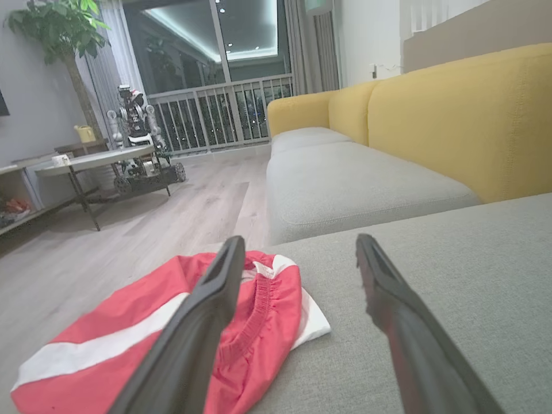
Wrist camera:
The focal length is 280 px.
Operator: Report the depth value at the garment seen at 103,351. I need it in feet. Just the number.
Robot: 0.9
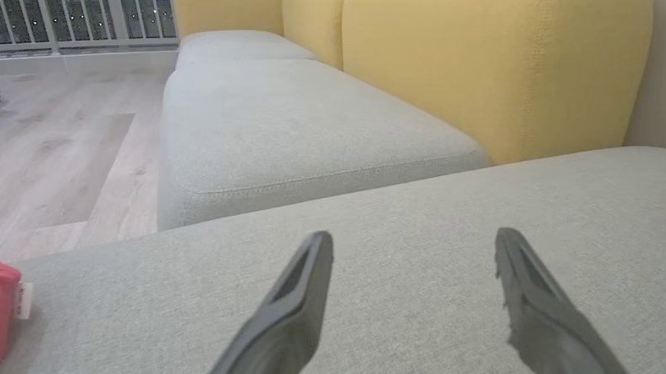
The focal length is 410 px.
Operator: Report the depth value at the surface at 74,74. I need it in feet. Just the number.
Robot: 11.6
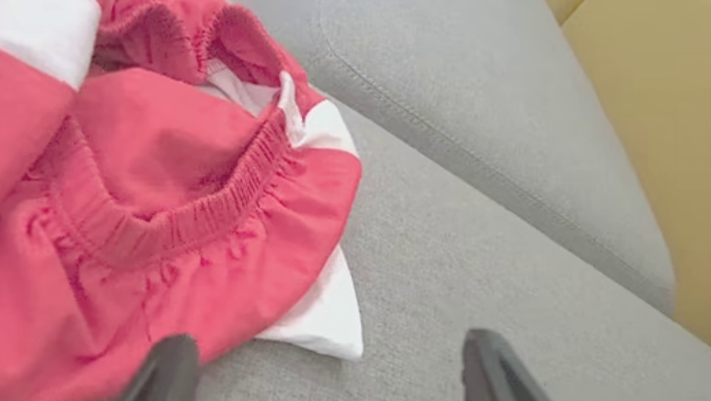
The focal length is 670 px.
Operator: Report the depth value at the surface at 402,167. I need it in feet. Just the number.
Robot: 1.5
